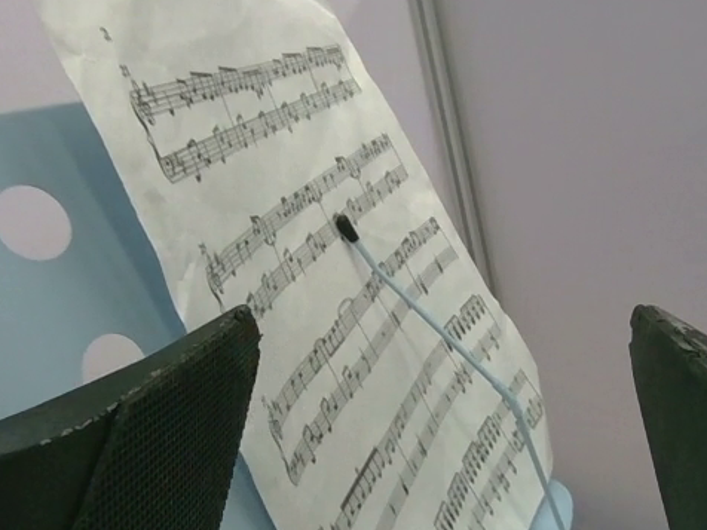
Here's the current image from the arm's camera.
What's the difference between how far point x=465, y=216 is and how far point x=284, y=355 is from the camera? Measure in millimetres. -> around 718mm
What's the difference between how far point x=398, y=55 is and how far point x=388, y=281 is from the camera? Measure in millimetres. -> around 560mm
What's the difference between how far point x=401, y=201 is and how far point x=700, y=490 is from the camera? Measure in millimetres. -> around 236mm
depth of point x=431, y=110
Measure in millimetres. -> around 920mm
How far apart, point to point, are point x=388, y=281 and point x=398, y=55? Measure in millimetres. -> around 634mm
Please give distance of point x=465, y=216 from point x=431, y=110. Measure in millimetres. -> around 163mm
